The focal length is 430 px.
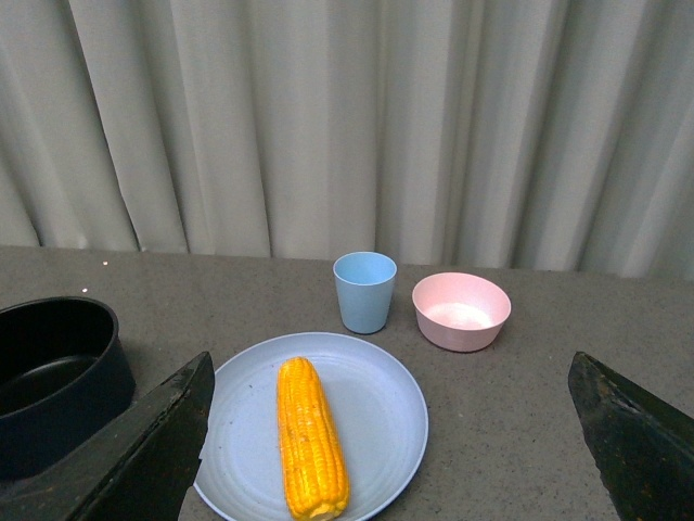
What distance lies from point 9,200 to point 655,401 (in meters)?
0.91

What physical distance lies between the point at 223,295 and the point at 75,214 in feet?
1.04

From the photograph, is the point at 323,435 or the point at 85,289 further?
the point at 85,289

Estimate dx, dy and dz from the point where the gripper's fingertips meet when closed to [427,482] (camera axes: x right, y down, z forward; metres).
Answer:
(0.062, 0.167, 0.274)

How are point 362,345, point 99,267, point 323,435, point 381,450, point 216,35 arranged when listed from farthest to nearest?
1. point 99,267
2. point 216,35
3. point 362,345
4. point 381,450
5. point 323,435

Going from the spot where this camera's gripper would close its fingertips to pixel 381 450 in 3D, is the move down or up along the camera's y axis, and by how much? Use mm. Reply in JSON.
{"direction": "down", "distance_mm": 148}

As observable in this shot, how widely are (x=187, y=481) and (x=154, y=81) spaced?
64.7cm

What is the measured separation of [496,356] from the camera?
0.51m

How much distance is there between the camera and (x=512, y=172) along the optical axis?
62.1cm

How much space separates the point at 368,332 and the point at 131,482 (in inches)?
19.15

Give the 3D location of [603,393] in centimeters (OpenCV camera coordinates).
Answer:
(5.2, 2.6, 8.7)

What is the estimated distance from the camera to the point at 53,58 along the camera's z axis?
578mm

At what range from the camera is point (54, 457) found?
383mm

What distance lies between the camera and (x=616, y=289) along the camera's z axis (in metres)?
0.64

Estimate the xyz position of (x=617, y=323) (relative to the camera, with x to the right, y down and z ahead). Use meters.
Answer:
(0.357, 0.077, 0.567)

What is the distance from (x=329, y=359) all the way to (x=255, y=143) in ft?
1.08

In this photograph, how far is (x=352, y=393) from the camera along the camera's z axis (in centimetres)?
45.7

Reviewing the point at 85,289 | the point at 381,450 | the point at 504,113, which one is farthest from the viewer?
the point at 85,289

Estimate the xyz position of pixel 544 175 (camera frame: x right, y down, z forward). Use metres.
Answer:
(0.297, -0.136, 0.647)

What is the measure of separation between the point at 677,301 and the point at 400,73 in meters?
0.51

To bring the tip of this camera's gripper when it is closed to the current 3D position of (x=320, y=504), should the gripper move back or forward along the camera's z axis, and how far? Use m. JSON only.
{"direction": "forward", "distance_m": 0.219}

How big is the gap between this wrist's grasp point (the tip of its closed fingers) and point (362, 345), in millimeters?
396

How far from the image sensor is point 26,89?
596 mm

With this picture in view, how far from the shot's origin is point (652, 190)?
1.977ft

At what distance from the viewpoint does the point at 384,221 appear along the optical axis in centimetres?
70.2

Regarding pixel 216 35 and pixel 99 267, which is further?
pixel 99 267

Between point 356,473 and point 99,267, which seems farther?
point 99,267
